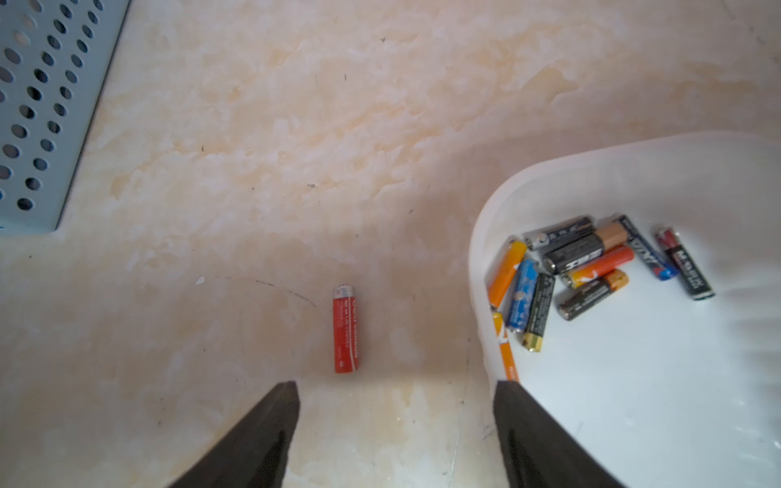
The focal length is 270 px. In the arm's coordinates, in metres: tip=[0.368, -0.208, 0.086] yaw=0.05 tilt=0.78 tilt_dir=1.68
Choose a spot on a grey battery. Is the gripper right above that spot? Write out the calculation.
Grey battery: pixel (559, 234)
Spot straight below the gripper: (400, 369)
Gap right in the image ≈ 0.103 m
Gap up in the image ≈ 0.074 m
Image right, in the arm's axes = (cos(yaw), sin(yaw)) = (cos(0.05), sin(0.05)) = (0.999, 0.050)
Image up, in the arm's axes = (-sin(yaw), cos(yaw)) = (-0.050, 0.999)
Move = gap right × image right + gap up × image up = 0.103 × (0.999, 0.050) + 0.074 × (-0.050, 0.999) = (0.099, 0.079) m
Goal = tip + move = (0.368, -0.208) + (0.099, 0.079) = (0.467, -0.129) m
Length of the move = √(0.099² + 0.079²) = 0.127 m
Lined up (within 0.02 m)? 0.127 ≥ 0.02, so no
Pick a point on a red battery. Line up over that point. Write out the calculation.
Red battery: pixel (345, 321)
Spot straight below the gripper: (400, 369)
Gap right in the image ≈ -0.032 m
Gap up in the image ≈ 0.027 m
Image right, in the arm's axes = (cos(yaw), sin(yaw)) = (cos(0.05), sin(0.05)) = (0.999, 0.050)
Image up, in the arm's axes = (-sin(yaw), cos(yaw)) = (-0.050, 0.999)
Move = gap right × image right + gap up × image up = -0.032 × (0.999, 0.050) + 0.027 × (-0.050, 0.999) = (-0.033, 0.025) m
Goal = tip + move = (0.368, -0.208) + (-0.033, 0.025) = (0.335, -0.183) m
Length of the move = √((-0.033)² + 0.025²) = 0.041 m
Lined up already (within 0.02 m)? 0.041 ≥ 0.02, so no
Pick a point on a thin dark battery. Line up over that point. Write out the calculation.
Thin dark battery: pixel (608, 283)
Spot straight below the gripper: (400, 369)
Gap right in the image ≈ 0.126 m
Gap up in the image ≈ 0.045 m
Image right, in the arm's axes = (cos(yaw), sin(yaw)) = (cos(0.05), sin(0.05)) = (0.999, 0.050)
Image up, in the arm's axes = (-sin(yaw), cos(yaw)) = (-0.050, 0.999)
Move = gap right × image right + gap up × image up = 0.126 × (0.999, 0.050) + 0.045 × (-0.050, 0.999) = (0.124, 0.051) m
Goal = tip + move = (0.368, -0.208) + (0.124, 0.051) = (0.492, -0.157) m
Length of the move = √(0.124² + 0.051²) = 0.134 m
Lined up already (within 0.02 m)? 0.134 ≥ 0.02, so no
